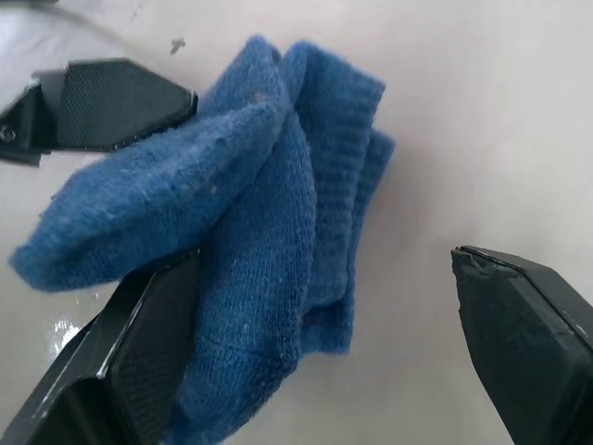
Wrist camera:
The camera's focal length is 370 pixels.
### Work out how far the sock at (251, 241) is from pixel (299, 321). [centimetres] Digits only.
2.3

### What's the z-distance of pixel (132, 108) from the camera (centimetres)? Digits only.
11.8

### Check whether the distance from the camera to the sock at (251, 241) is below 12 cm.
Yes.

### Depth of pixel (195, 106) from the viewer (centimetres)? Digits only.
11.5

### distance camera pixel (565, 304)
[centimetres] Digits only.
6.5

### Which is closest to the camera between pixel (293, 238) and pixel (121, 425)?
pixel (121, 425)

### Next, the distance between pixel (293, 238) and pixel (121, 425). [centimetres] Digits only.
5.1

